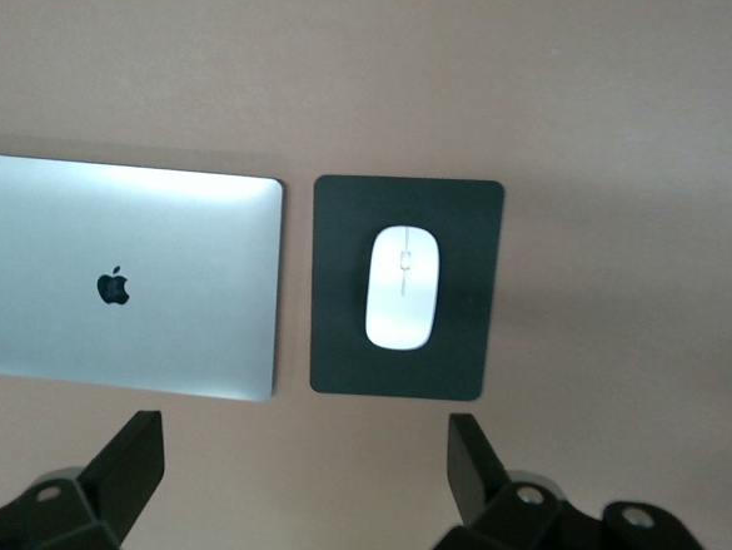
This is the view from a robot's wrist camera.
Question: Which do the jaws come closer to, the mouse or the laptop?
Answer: The mouse

